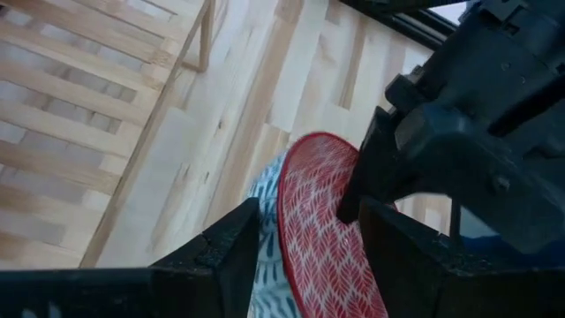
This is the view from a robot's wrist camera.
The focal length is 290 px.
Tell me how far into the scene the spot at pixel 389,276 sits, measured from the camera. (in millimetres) about 83 millimetres
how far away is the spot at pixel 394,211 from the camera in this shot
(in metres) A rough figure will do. about 0.09 metres
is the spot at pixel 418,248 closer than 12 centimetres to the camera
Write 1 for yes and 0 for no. 1
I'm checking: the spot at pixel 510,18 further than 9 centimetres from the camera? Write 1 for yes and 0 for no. 1
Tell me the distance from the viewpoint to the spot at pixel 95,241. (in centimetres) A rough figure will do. about 20 centimetres
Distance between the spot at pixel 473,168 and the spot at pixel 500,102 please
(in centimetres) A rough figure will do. about 6 centimetres
